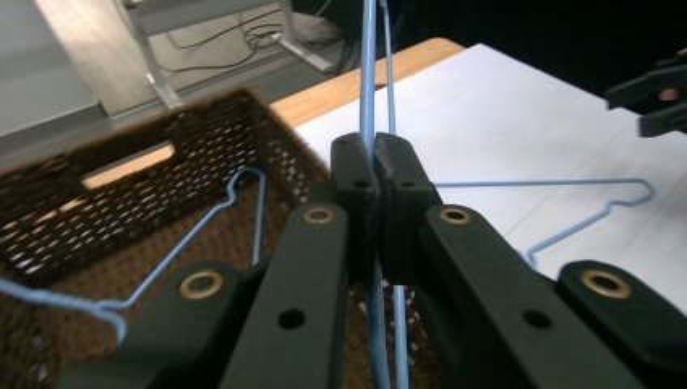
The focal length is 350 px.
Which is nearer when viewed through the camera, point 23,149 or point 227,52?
point 23,149

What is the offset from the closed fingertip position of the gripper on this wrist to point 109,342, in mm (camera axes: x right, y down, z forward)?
(-203, 130, 188)

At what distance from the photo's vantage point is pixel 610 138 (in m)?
0.500

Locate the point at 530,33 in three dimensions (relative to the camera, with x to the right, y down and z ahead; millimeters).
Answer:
(615, -531, 1147)

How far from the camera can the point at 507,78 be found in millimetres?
604

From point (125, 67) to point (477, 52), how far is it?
6.178 feet

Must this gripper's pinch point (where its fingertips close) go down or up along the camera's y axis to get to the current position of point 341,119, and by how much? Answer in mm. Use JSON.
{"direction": "up", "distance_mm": 107}

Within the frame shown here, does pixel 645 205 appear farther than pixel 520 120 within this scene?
No

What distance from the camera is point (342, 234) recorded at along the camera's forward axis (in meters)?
0.074

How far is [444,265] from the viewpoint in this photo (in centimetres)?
7.1

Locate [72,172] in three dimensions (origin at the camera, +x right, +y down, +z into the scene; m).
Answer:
(-0.230, -0.019, 0.296)

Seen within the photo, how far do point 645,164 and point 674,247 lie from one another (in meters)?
0.136

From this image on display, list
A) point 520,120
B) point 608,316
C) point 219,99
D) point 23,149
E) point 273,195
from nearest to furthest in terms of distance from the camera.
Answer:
point 608,316
point 219,99
point 273,195
point 520,120
point 23,149

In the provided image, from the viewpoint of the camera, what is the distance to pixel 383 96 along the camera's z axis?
56.2cm

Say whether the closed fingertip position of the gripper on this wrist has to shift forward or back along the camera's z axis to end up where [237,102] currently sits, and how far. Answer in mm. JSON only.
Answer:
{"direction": "forward", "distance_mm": 250}

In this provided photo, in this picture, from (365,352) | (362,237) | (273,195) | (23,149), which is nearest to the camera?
(362,237)

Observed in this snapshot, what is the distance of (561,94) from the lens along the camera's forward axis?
57.3cm

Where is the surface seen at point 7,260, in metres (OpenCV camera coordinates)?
(-0.289, 0.056, 0.301)

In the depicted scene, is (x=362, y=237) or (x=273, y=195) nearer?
(x=362, y=237)

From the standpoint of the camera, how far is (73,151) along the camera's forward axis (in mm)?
287

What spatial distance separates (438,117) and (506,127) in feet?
0.326

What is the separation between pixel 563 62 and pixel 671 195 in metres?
0.817

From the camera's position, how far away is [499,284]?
60 millimetres

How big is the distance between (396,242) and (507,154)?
44.5cm

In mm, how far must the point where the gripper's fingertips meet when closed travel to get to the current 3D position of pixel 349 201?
21

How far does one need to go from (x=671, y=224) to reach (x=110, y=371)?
1.774ft

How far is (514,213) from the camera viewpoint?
1.343ft
